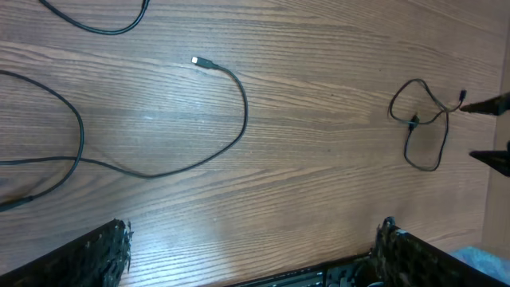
Current distance from fingertips to the small plug seen at column 199, row 60? Tell me briefly. Roughly 349 mm.
